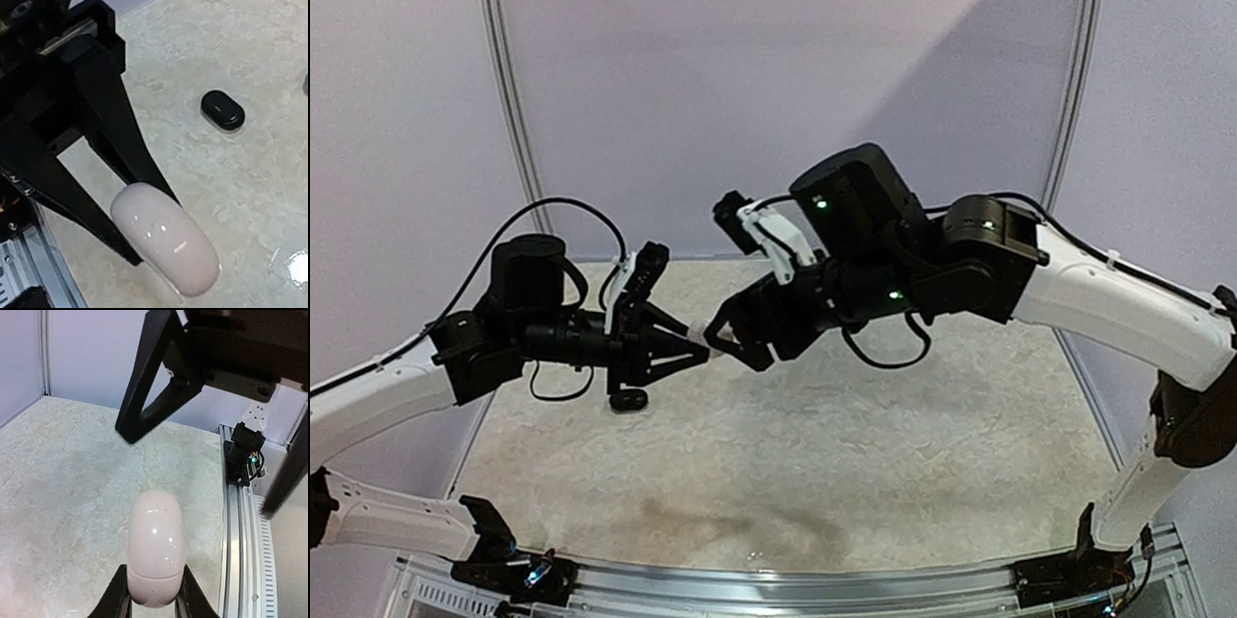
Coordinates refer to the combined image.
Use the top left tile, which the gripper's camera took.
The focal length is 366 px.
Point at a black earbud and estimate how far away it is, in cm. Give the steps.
Position in the image: (223, 109)
Endpoints: (203, 95), (240, 127)
Size in pixels = sqrt((240 - 203)^2 + (127 - 95)^2) = 49 px
Actual size ≈ 6.7 cm
Depth = focal length * actual size / size in pixels = 366 * 6.7 / 49 = 50.0 cm
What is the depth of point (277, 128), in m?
0.472
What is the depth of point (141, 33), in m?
0.607
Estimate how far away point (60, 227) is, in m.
0.452
